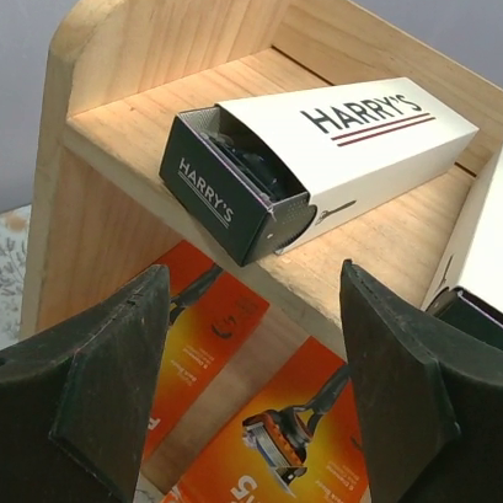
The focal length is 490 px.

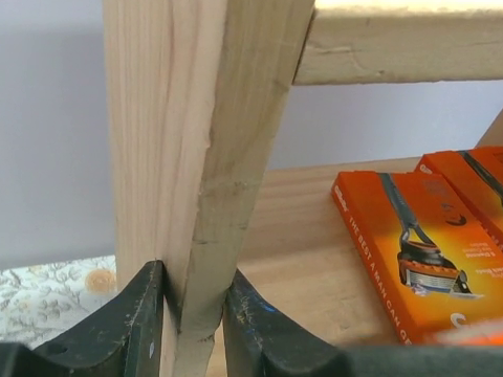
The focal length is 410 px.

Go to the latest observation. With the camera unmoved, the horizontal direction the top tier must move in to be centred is left.
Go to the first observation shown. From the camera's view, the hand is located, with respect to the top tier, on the right.
